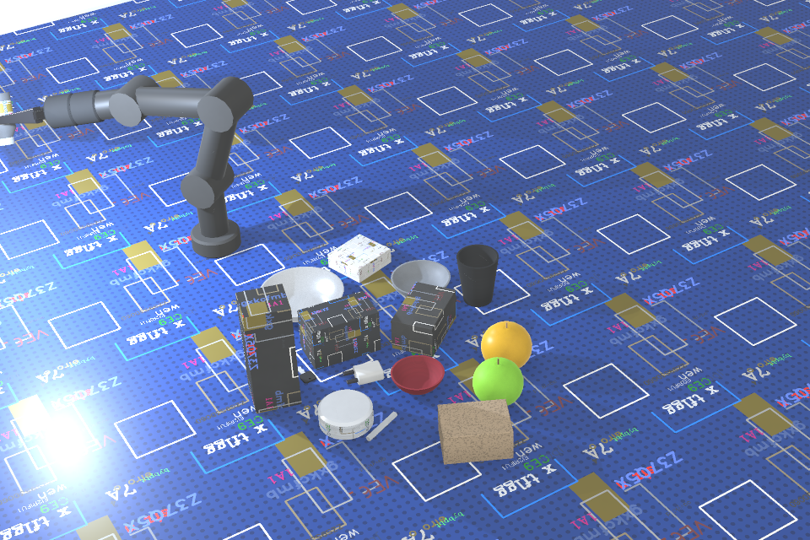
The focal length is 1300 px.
Of the two, the bowl seen at (419, 274) and the can seen at (345, 414), which is closest to the camera?
the can
From where this photo was taken, how far away is the plug seen at (365, 373), in metres?
~2.08 metres
How far off is the spot at pixel (349, 333) from whoever took this picture, in metres?
~2.11 metres
From this vantage point, how far off is the spot at pixel (411, 283), in metres?
~2.30 metres
depth of the spot at pixel (242, 325)
Answer in metres.
~1.96 metres
